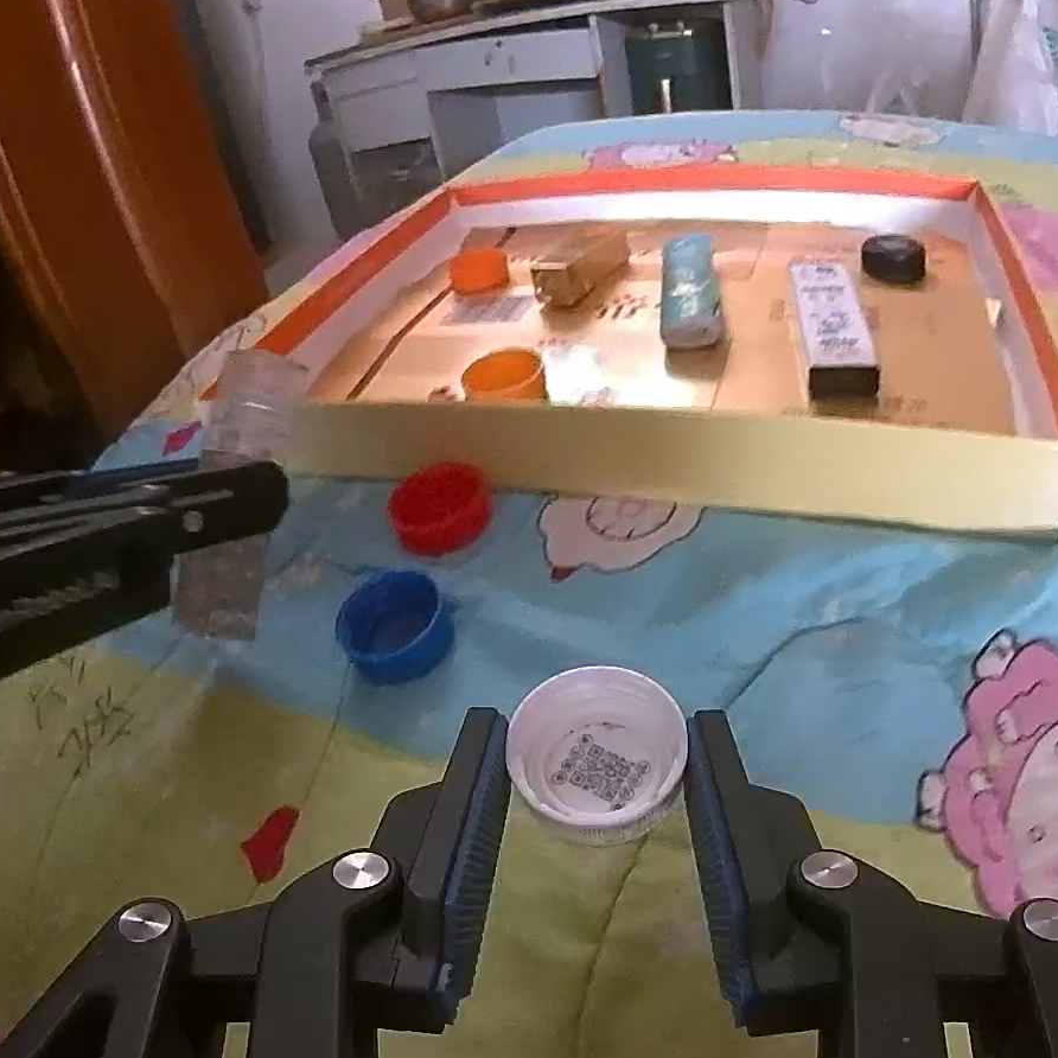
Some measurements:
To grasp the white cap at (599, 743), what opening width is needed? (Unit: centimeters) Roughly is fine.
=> Roughly 3 centimeters.
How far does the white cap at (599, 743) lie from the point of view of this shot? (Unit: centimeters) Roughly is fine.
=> About 12 centimeters from the camera.
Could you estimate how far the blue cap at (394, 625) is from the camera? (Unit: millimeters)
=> 189 millimeters, roughly.
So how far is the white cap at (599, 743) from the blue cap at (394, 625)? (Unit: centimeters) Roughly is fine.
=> It's about 9 centimeters.
